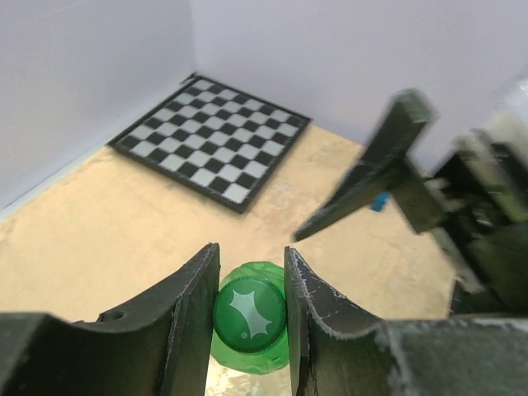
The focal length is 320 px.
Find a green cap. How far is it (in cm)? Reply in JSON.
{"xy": [250, 304], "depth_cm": 12.3}
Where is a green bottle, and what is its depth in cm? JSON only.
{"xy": [250, 334], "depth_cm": 11.9}
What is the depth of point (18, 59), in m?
0.48
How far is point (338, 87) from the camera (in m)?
0.69
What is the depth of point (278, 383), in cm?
41.9
